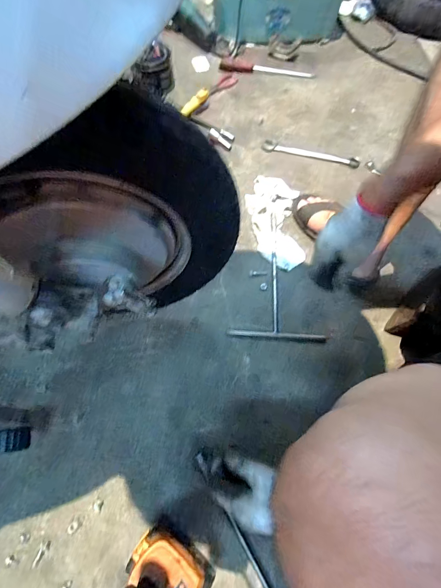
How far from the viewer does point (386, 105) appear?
92.3 cm

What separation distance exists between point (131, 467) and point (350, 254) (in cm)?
47.6

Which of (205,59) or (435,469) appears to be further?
(205,59)

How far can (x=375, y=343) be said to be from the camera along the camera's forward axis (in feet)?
1.904

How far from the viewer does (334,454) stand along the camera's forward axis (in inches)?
5.75

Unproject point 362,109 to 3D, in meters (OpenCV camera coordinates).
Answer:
(0.430, -0.560, 0.907)

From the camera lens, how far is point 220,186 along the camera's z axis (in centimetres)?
32.7

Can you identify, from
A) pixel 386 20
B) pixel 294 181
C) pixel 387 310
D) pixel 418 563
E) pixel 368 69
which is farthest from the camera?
pixel 386 20

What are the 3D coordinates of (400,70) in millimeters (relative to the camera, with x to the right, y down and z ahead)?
(606, -753, 1008)

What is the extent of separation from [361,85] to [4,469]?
52.26 inches

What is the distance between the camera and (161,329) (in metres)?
0.593

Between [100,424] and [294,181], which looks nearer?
[100,424]

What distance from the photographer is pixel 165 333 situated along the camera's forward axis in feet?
1.940

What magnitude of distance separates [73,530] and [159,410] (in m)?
0.205

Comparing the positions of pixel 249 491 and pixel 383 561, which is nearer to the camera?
pixel 383 561

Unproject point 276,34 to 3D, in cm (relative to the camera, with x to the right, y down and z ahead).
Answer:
(19.2, -88.1, 101.7)

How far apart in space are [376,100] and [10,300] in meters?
1.132

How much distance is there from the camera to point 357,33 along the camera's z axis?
1135 mm

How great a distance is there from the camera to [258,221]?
703 mm

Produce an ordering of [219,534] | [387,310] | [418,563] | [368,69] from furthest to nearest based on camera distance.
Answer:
1. [368,69]
2. [387,310]
3. [219,534]
4. [418,563]

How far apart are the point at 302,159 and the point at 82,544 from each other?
3.046 ft

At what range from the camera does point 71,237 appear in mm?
309

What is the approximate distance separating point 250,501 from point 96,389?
0.336 metres
